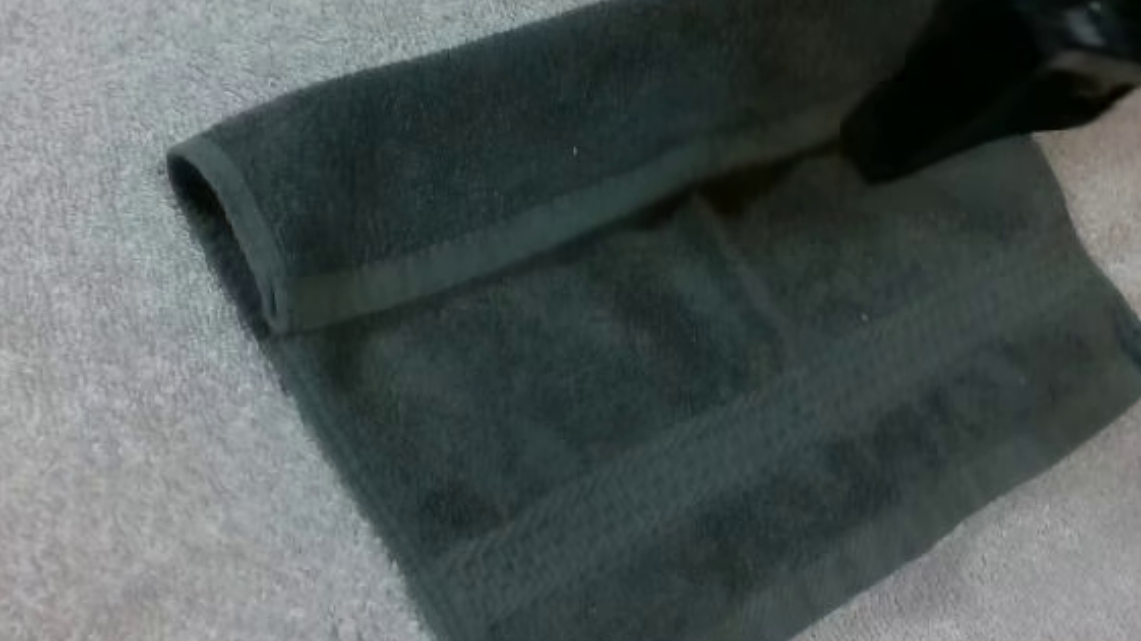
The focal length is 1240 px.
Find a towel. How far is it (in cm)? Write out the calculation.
Location: (666, 393)
Opposite edges: (542, 23), (853, 596)
Size in pixels = sqrt((853 - 542)^2 + (596 - 23)^2) = 652 px
True size: about 18.9 cm
Depth = focal length * true size / size in pixels = 1240 * 18.9 / 652 = 35.9 cm
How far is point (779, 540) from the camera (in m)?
0.360
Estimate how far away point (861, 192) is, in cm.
40.3
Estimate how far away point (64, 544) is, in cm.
28.0
